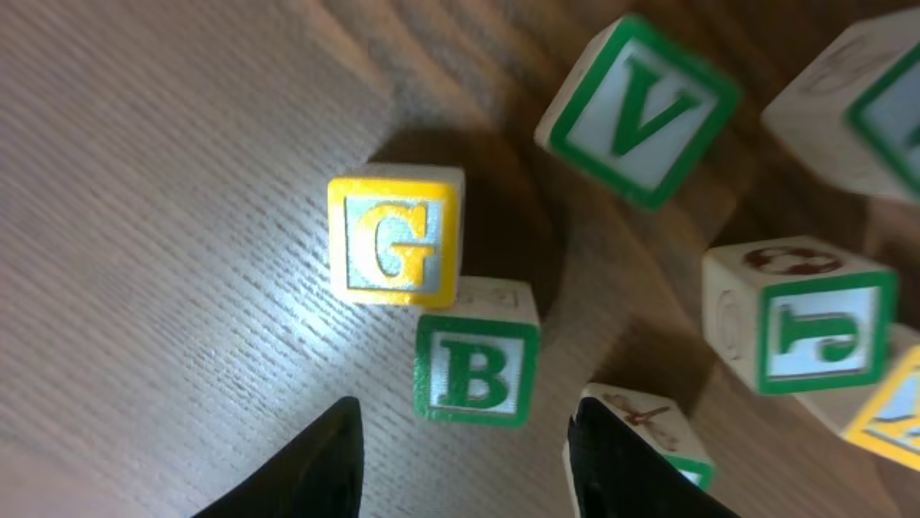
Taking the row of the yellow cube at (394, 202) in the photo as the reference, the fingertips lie below it.
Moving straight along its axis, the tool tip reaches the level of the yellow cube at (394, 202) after 3.0 centimeters.
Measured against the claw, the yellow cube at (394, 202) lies left.
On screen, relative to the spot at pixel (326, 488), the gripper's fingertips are higher.
